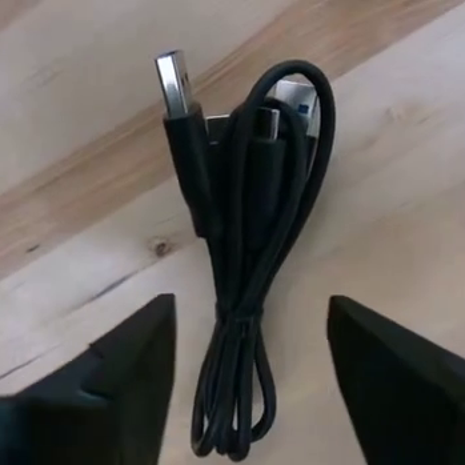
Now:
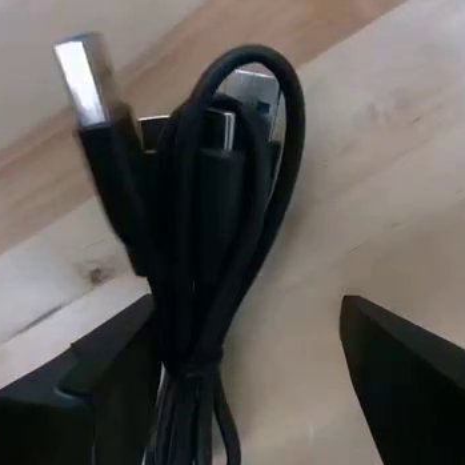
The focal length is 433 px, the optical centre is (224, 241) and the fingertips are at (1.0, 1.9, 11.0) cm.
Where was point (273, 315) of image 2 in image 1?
[306, 281]
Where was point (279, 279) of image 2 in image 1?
[311, 250]
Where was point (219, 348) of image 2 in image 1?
[260, 303]
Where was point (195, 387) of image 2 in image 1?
[241, 331]
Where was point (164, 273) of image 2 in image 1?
[221, 231]
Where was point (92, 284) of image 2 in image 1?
[157, 256]
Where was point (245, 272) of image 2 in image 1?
[285, 238]
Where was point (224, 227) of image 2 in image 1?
[269, 200]
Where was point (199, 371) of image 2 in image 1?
[245, 317]
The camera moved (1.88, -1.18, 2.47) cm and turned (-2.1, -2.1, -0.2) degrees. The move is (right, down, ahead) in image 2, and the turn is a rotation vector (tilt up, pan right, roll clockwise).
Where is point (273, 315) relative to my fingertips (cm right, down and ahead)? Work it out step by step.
Same point in image 1: (306, 281)
Lens distortion: small
Without the rotation = (306, 281) rotated by (2.1, 2.1, 0.2) degrees = (322, 266)
Shift in x = 322 − 273 = 49 px
Pixels from centre = 322 − 224 = 98 px
Depth = (focal length × move right − pixels from centre × move ahead) ÷ shift = (433 × 1.88 − 98 × 2.47) ÷ 49 = (814.04 − 242.06) ÷ 49 = 571.98 ÷ 49 = 11.7 cm
Right of the camera = (x − centre x) × depth ÷ focal length = (273 − 224) × 11.7 ÷ 433 = 1.3 cm
Down from the camera = (y − centre y) × depth ÷ focal length = (315 − 241) × 11.7 ÷ 433 = 2.0 cm
From the fingertips = (right, down, depth) − fingertips = (1.3, 2.0, 11.7) − (1.0, 1.9, 11.0) = (0.3, 0.1, 0.7) cm
Between the fingers? maybe
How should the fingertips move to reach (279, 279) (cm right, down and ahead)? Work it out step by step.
Same point in image 1: (311, 250)
Lens distortion: small
Without the rotation = (311, 250) rotated by (2.1, 2.1, 0.2) degrees = (328, 234)
Shift in x = 328 − 279 = 49 px
Pixels from centre = 328 − 224 = 104 px
Depth = (focal length × move right − pixels from centre × move ahead) ÷ shift = (433 × 1.88 − 104 × 2.47) ÷ 49 = (814.04 − 256.88) ÷ 49 = 557.16 ÷ 49 = 11.4 cm
Right of the camera = (x − centre x) × depth ÷ focal length = (279 − 224) × 11.4 ÷ 433 = 1.4 cm
Down from the camera = (y − centre y) × depth ÷ focal length = (279 − 241) × 11.4 ÷ 433 = 1.0 cm
From the fingertips = (right, down, depth) − fingertips = (1.4, 1.0, 11.4) − (1.0, 1.9, 11.0) = (0.4, -0.9, 0.4) cm
Between the fingers? maybe
